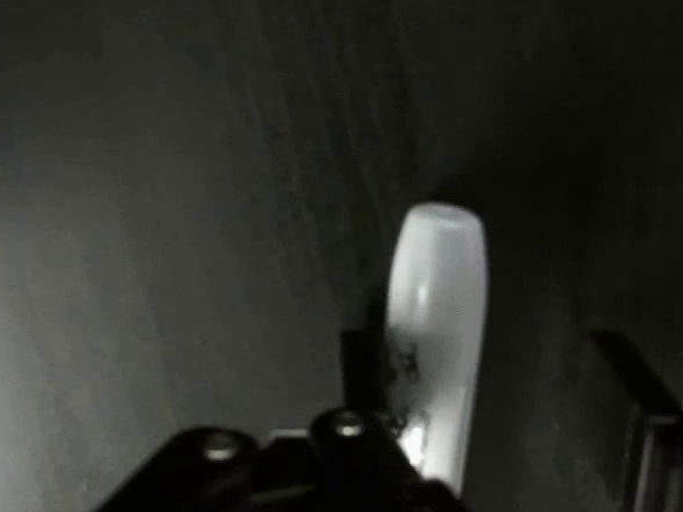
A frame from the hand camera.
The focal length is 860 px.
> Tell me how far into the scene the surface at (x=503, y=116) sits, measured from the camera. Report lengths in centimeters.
approx. 15.9 centimeters
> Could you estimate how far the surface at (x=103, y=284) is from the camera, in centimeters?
approx. 16.9 centimeters
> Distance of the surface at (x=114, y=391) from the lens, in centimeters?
approx. 17.7 centimeters
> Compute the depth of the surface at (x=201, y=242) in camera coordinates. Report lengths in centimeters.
approx. 16.6 centimeters
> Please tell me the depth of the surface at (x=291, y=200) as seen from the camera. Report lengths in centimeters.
approx. 16.3 centimeters
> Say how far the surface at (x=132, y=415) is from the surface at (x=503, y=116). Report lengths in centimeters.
approx. 9.7 centimeters
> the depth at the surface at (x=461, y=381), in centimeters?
approx. 15.8 centimeters
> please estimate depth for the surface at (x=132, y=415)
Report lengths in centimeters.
approx. 17.9 centimeters
